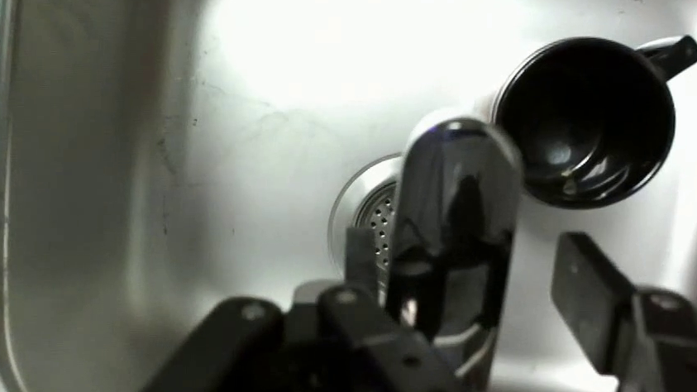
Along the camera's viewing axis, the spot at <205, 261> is 428 mm out.
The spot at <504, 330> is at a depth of 426 mm.
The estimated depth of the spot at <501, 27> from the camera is 405 mm.
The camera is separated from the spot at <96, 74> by 356 mm.
